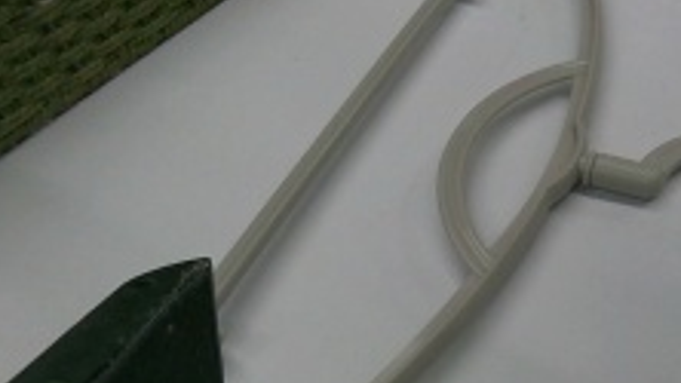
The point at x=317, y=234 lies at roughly 0.258 meters from the camera.
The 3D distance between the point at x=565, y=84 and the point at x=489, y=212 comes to 0.075 meters.
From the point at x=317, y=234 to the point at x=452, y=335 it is 0.072 meters.
